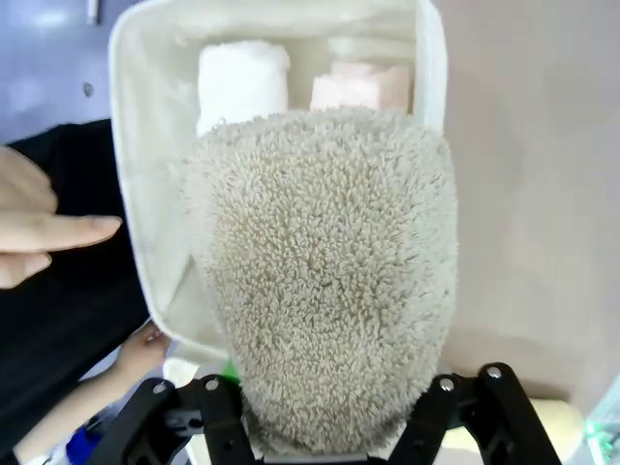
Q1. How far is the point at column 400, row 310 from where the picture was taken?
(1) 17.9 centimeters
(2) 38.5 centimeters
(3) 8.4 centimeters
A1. 3

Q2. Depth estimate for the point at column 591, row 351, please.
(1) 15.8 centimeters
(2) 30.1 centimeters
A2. 2

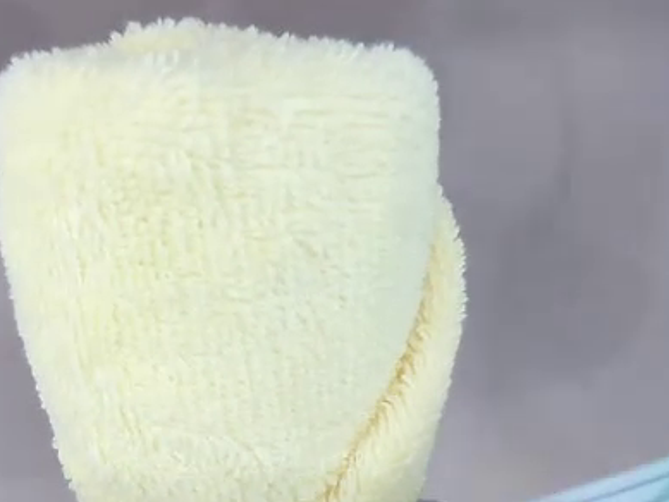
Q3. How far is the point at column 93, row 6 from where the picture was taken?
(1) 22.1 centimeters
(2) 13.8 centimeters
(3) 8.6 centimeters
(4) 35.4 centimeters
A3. 1

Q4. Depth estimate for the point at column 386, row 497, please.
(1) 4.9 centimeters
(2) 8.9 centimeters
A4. 2

